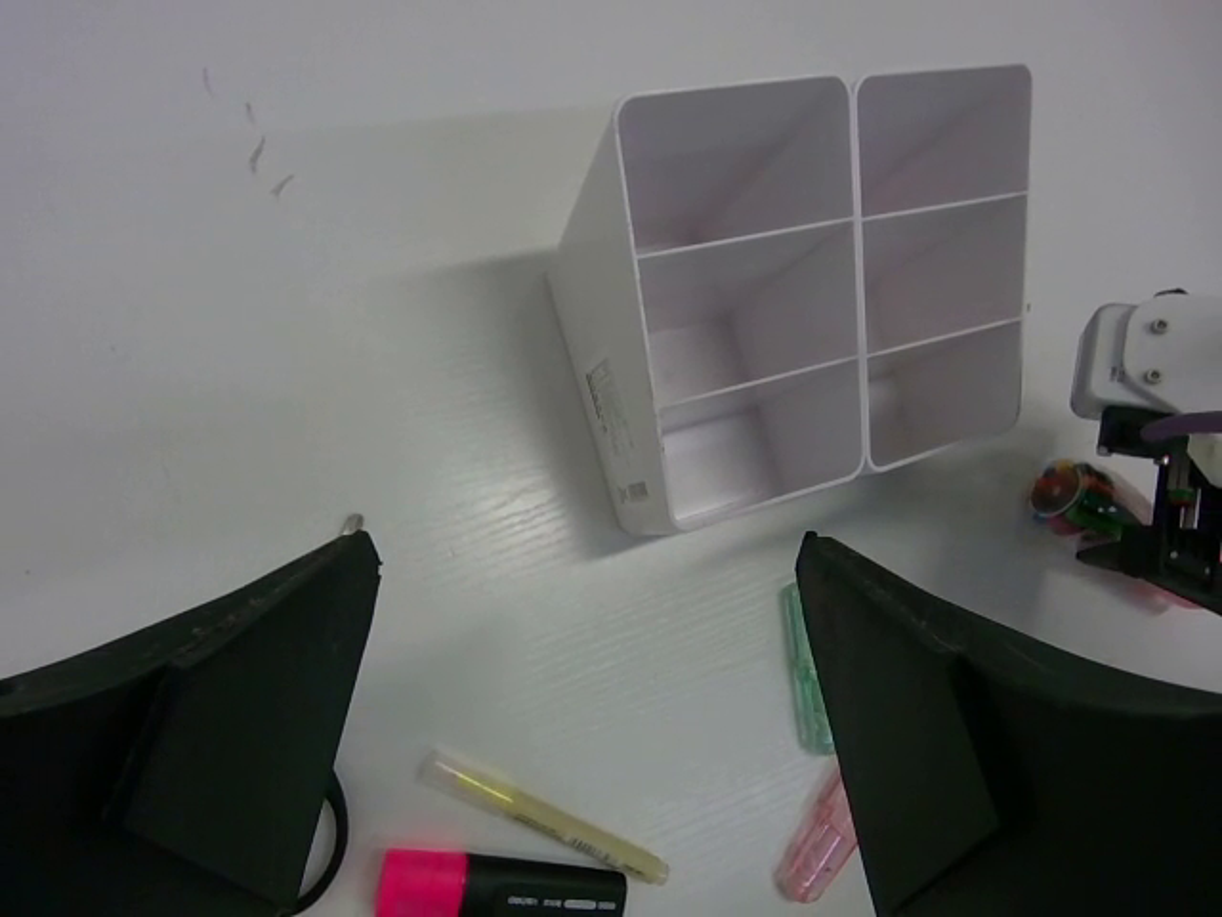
Does the organiser at [787, 272] measure under 9 cm across?
=> No.
Assuming the organiser at [787, 272] stays put, should the pink highlighter at [821, 849] be carried down or up in the picture to reach it?
=> Up.
What 3D move in camera directions (left/right, up/down, forward/back) takes the green highlighter at [799, 673] to the position of the pink highlighter at [821, 849]?
=> Right by 1 cm, down by 8 cm, back by 2 cm.
